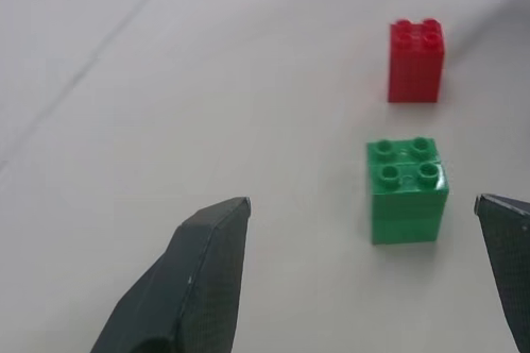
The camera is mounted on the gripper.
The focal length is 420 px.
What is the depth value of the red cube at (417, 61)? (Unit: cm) 23.4 cm
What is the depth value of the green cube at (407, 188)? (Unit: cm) 17.0 cm
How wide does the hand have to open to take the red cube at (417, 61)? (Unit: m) 0.030 m
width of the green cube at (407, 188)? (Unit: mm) 32 mm
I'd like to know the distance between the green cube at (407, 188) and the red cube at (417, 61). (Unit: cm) 9.7 cm
